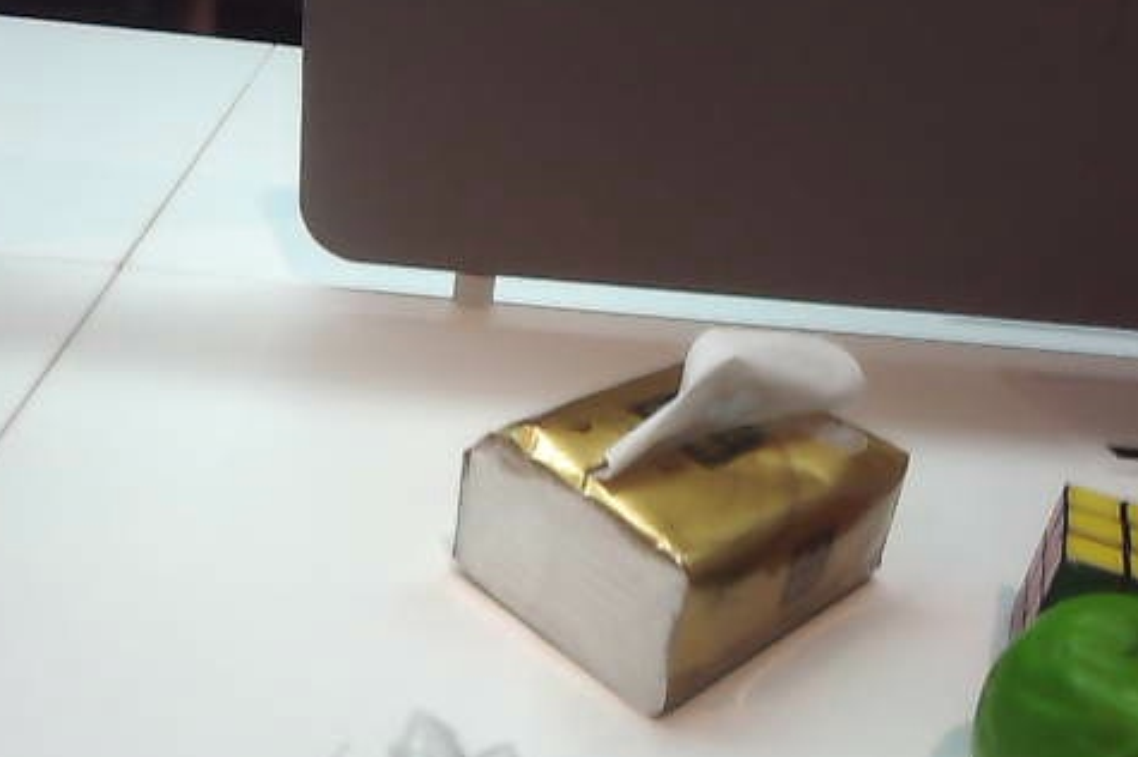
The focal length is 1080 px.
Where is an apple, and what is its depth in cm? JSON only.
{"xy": [1100, 743], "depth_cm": 27.1}
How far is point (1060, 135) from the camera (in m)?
0.591
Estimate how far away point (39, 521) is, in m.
0.400
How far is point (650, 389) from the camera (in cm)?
40.4
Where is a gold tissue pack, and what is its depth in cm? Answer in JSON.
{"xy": [664, 571], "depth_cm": 32.2}
